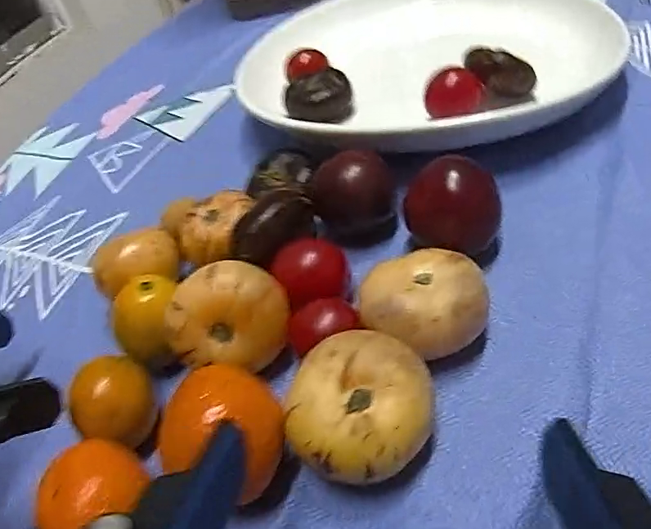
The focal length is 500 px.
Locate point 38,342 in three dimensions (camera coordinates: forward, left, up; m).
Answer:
(0.253, 0.167, -0.041)

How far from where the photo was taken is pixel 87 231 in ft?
1.035

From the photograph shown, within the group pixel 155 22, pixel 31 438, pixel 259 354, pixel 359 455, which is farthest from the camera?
pixel 155 22

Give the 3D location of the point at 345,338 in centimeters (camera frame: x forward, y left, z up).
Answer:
(14.9, -0.6, -2.2)

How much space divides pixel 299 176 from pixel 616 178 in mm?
156

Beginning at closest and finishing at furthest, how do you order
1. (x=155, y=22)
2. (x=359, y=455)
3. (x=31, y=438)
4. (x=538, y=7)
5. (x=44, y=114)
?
1. (x=359, y=455)
2. (x=31, y=438)
3. (x=538, y=7)
4. (x=44, y=114)
5. (x=155, y=22)

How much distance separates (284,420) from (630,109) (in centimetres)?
25.7

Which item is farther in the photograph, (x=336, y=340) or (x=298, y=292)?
(x=298, y=292)

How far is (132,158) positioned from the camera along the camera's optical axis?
372 millimetres

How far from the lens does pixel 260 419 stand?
14.4 cm

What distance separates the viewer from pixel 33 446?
0.661 ft

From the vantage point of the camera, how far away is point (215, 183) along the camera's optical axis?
0.303 meters

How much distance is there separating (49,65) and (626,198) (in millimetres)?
1526

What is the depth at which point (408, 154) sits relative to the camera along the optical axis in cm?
26.4

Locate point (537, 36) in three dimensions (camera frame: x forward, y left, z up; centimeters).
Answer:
(31.8, -14.9, 17.1)

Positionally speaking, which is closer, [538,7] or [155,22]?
[538,7]

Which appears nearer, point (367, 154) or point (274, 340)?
point (274, 340)

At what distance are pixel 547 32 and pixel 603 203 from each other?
0.185 meters

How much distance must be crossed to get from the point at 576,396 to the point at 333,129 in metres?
0.159

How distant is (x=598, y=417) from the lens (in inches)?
5.55

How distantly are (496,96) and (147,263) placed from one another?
195mm

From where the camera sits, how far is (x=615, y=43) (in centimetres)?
24.8

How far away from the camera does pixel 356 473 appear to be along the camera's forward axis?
0.132 m
